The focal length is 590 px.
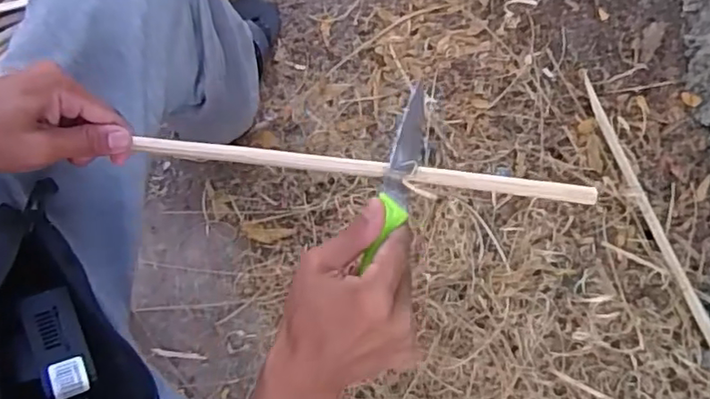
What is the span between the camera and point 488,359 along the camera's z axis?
33.50 inches

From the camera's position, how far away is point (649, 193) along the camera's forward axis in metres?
0.947

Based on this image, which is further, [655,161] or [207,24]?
[655,161]

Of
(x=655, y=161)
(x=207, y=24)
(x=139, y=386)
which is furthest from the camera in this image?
(x=655, y=161)

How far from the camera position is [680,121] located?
965mm

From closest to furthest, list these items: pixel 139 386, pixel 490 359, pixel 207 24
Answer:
pixel 139 386 → pixel 207 24 → pixel 490 359

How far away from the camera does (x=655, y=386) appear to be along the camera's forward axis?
853 millimetres

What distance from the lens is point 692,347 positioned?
90.6cm

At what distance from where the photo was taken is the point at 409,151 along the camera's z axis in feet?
3.124

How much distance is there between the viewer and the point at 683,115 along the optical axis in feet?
3.175

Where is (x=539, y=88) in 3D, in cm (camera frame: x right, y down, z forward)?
(30.3, -18.3, 97.3)

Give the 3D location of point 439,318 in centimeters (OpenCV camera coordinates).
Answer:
(12.5, 17.7, 87.7)

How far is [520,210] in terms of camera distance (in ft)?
3.019

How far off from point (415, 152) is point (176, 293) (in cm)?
42.4

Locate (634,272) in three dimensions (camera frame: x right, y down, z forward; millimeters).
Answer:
(433, 113, 918)

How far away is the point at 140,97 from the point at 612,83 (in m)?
0.766

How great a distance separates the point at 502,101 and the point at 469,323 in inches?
14.28

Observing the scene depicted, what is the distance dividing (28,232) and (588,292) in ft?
2.487

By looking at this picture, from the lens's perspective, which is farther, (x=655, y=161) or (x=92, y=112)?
(x=655, y=161)

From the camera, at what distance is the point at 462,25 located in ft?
3.259

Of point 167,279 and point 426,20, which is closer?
point 167,279

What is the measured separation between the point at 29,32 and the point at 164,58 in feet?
0.348

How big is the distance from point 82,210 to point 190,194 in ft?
1.311
